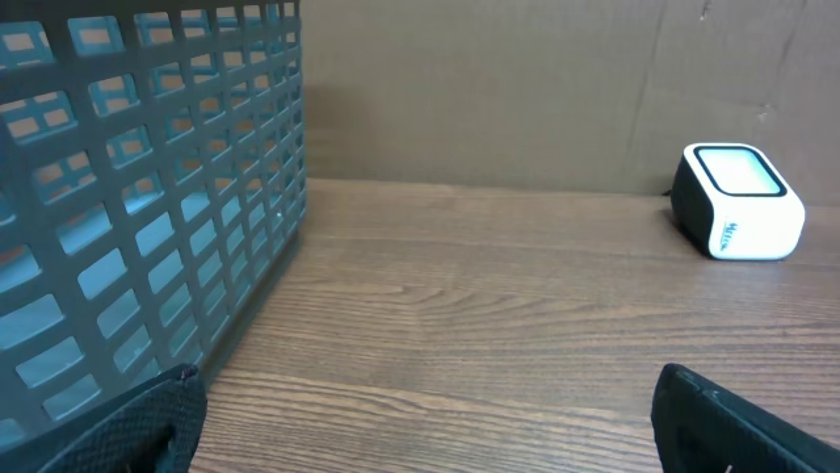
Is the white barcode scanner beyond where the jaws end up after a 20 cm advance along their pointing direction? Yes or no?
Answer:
yes
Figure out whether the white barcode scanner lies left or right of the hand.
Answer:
right
